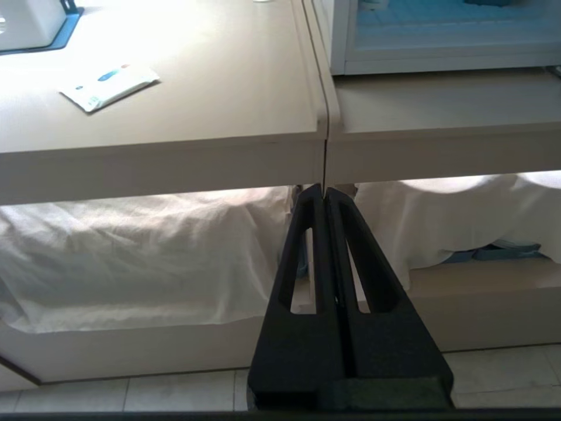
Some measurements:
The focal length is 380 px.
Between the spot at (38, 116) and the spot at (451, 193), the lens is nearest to the spot at (38, 116).
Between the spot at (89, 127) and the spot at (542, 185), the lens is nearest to the spot at (89, 127).
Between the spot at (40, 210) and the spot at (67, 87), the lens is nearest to the spot at (67, 87).
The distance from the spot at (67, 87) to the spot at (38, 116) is 7.1 centimetres.
